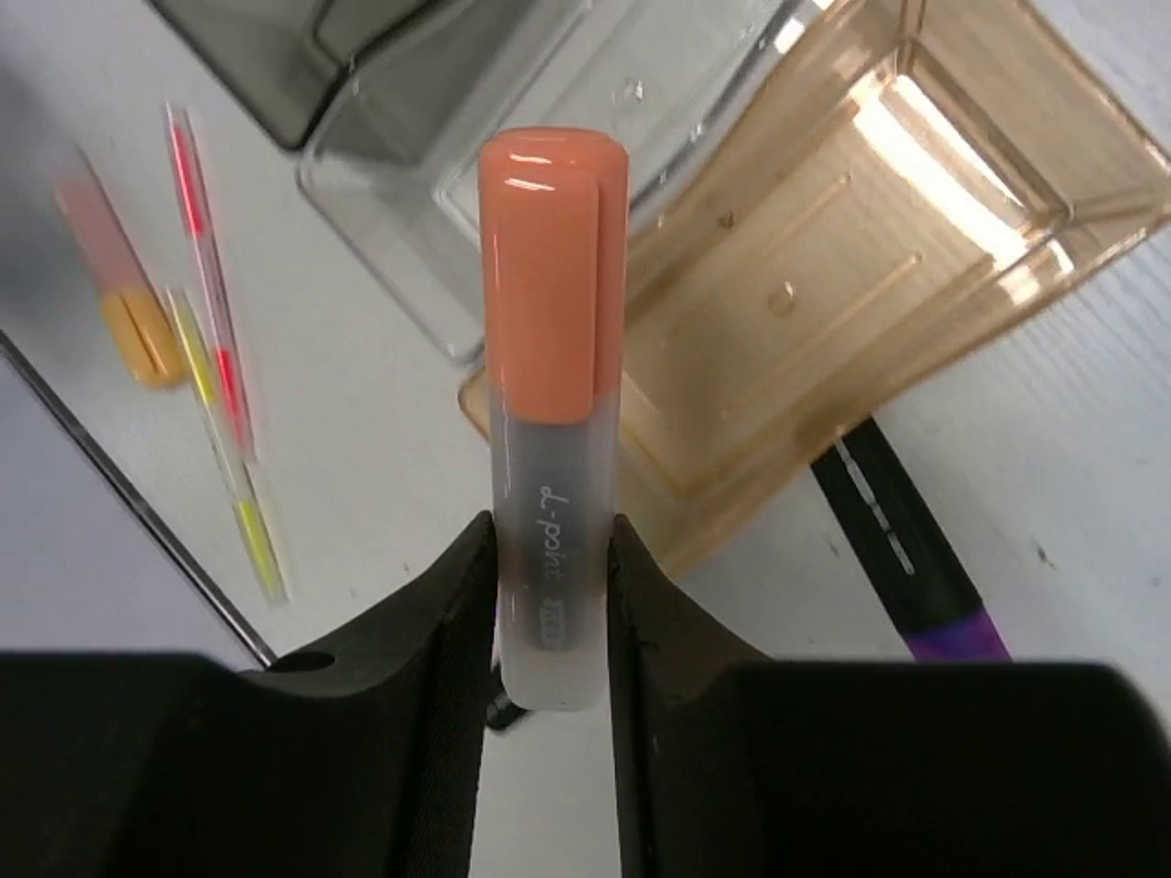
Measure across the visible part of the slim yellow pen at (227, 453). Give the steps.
Real size ≈ 15.4 cm
Edge pixels: (173, 290), (277, 602)
Apparent size = sqrt((277 - 173)^2 + (602 - 290)^2) = 329 px
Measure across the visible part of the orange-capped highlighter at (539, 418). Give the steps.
Real size ≈ 2.2 cm
Edge pixels: (491, 418), (617, 418)
Apparent size = 617 - 491 = 126 px
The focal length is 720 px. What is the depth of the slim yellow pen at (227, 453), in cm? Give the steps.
Depth = focal length * real size / apparent size = 720 * 15.4 / 329 = 33.7 cm
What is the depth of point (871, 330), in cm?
21.4
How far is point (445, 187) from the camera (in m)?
0.264
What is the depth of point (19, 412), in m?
0.384
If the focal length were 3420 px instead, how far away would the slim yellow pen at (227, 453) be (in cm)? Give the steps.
Depth = focal length * real size / apparent size = 3420 * 15.4 / 329 = 160.1 cm
